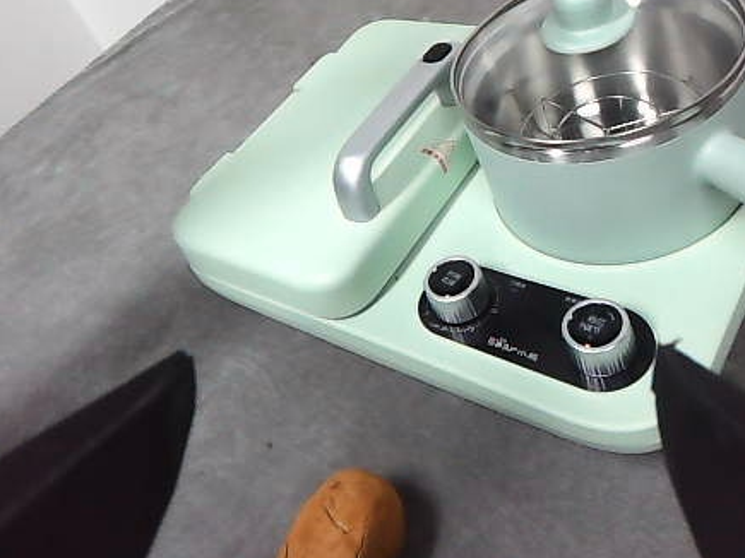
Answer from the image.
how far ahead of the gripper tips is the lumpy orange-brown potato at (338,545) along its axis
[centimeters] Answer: 17.5 cm
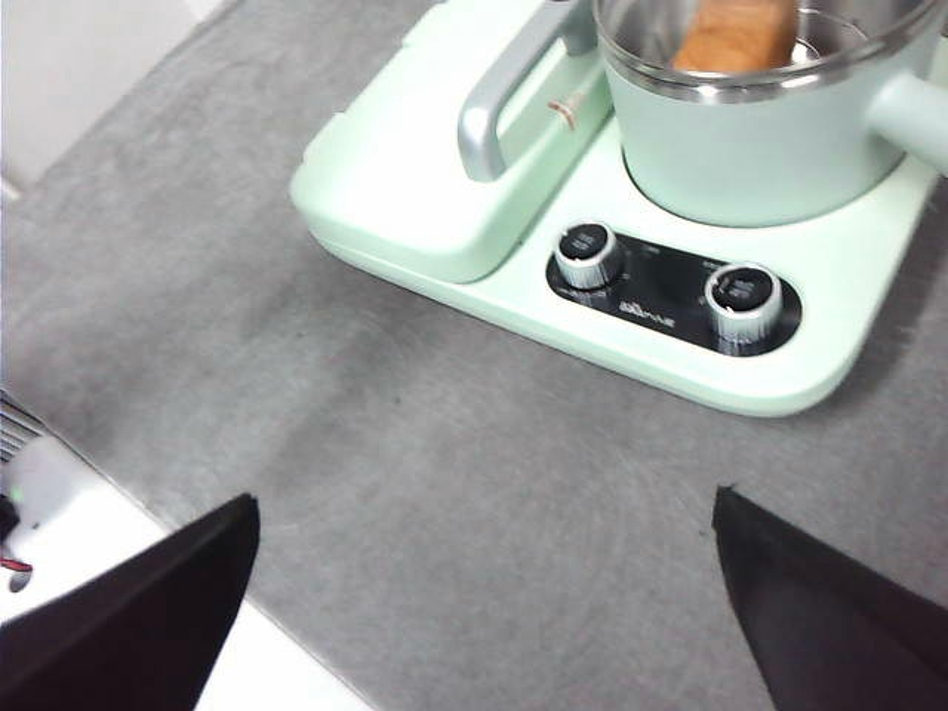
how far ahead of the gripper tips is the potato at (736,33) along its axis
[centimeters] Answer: 23.5 cm
